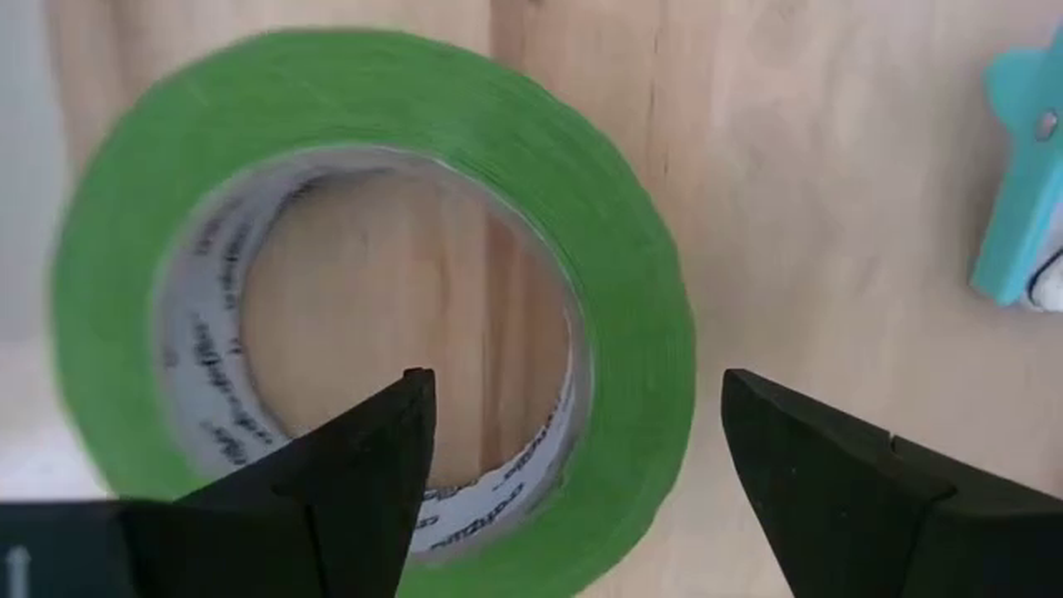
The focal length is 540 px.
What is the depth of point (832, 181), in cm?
11.3
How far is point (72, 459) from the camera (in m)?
0.130
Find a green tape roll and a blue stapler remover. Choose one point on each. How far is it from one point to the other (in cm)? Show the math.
Green tape roll: at (304, 105), depth ≈ 8.9 cm
Blue stapler remover: at (1017, 276), depth ≈ 10.5 cm
Offset in the image plane ≈ 13.7 cm
Depth offset = 10.5 − 8.9 = 1.6 cm
Total distance = √(offset in the image plane² + depth offset²) = √(13.7² + 1.6²) = 13.8 cm
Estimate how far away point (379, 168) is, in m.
0.097
